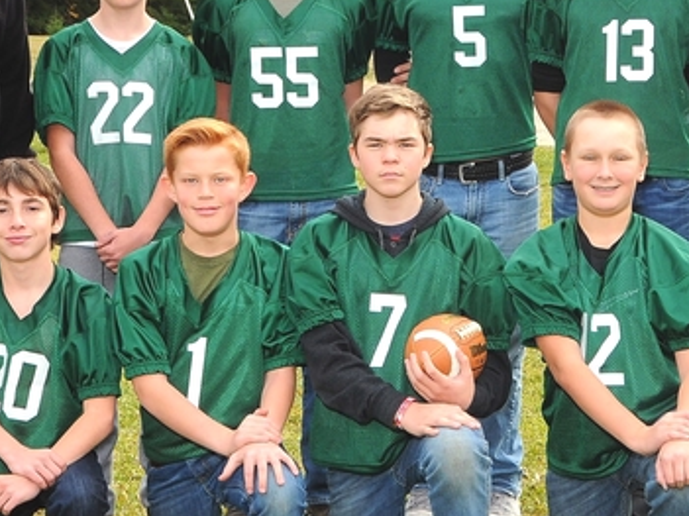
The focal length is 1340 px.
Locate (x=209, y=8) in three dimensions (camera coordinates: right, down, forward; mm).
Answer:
(-503, -932, 5073)

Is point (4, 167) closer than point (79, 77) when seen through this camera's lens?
Yes

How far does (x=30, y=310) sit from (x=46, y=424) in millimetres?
348

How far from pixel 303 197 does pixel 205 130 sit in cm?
86

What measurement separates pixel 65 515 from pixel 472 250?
56.2 inches

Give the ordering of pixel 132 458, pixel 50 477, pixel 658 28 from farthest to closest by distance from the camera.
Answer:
pixel 132 458 > pixel 658 28 > pixel 50 477

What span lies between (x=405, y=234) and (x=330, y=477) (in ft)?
2.57

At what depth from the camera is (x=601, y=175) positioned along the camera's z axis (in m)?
3.98

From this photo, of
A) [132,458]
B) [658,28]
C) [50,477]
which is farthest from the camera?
[132,458]

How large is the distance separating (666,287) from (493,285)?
1.74 feet

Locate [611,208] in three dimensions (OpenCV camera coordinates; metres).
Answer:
(0.81, -0.15, 4.02)

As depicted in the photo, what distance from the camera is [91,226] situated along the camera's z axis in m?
4.84

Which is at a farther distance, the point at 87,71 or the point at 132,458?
the point at 132,458

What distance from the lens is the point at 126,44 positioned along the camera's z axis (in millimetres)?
4876

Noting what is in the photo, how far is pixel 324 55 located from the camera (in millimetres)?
4983

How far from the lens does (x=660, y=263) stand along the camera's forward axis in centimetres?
403

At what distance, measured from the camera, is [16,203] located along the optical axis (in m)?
4.07

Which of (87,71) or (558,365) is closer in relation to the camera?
(558,365)

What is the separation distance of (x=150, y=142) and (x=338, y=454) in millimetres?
1406

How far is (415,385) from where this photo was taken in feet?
13.3

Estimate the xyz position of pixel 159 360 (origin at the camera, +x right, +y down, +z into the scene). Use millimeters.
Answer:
(-549, 305, 4098)

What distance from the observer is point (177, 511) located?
13.5 feet

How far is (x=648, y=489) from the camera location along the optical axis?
153 inches
